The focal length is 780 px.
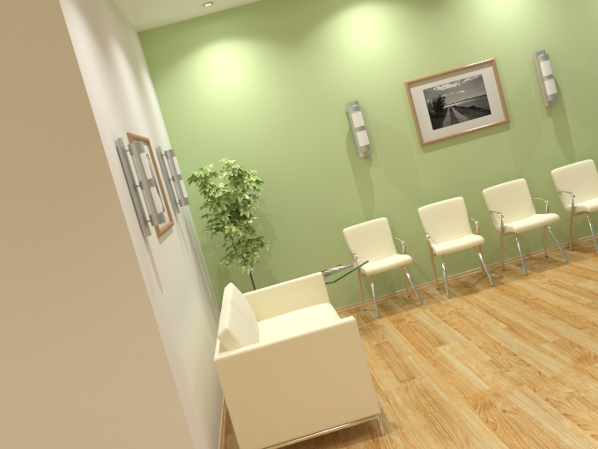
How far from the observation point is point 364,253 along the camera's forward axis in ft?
26.5

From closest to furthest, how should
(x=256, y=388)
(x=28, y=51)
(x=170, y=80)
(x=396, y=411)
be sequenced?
(x=28, y=51)
(x=256, y=388)
(x=396, y=411)
(x=170, y=80)

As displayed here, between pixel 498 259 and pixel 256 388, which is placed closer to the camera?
pixel 256 388

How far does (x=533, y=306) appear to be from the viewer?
6.53 m

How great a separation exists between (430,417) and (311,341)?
2.95 ft

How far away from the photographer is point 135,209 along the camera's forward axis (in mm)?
4473

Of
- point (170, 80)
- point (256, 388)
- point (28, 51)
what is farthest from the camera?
point (170, 80)

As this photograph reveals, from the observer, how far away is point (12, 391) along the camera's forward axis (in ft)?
13.4

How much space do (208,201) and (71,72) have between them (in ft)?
11.3

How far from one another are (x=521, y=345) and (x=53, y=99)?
11.9 ft

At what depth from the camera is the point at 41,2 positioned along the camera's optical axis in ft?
12.9

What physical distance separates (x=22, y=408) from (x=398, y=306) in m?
4.51

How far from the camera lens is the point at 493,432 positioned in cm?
429

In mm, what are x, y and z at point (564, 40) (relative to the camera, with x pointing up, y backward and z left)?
(1961, -8286, -2819)

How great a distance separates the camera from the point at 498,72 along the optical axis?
8.26m

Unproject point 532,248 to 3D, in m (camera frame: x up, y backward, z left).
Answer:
(-0.26, -8.43, -2.54)

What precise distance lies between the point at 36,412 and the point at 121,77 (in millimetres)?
2489

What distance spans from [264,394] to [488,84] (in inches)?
195

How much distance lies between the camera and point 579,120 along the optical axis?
27.4ft

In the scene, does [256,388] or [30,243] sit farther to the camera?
[256,388]

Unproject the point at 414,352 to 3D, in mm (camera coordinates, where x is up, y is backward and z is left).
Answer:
(-1020, -6177, -919)

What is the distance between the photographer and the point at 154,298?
425cm

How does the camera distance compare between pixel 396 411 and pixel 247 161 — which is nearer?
pixel 396 411
